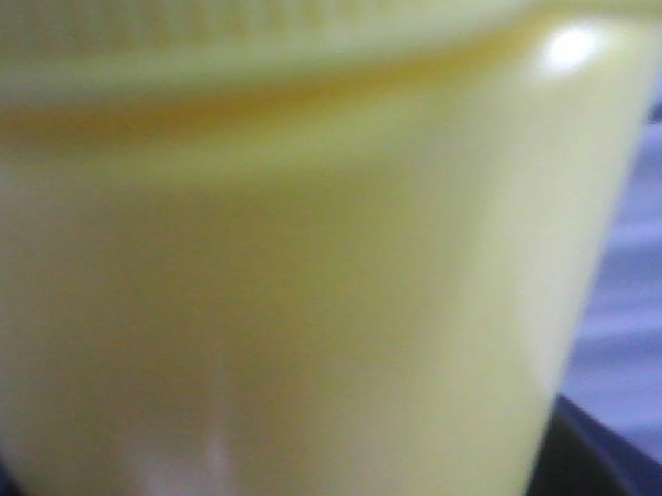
Taking depth into account, what's the distance between the spot at (315, 438) and the spot at (506, 22)? Somewhere around 98 mm.
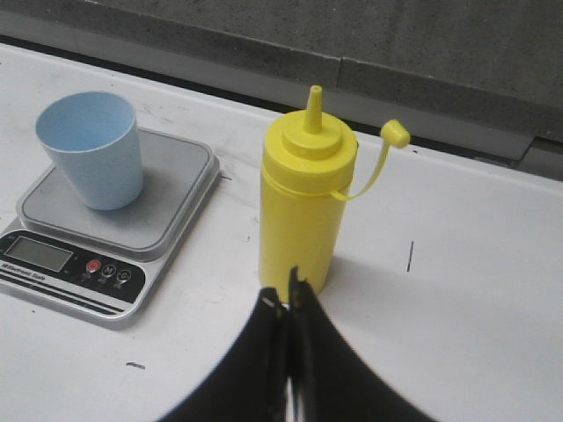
Taking depth into account, what's the distance between the spot at (546, 187) and the spot at (113, 105)? Somewhere around 462 mm.
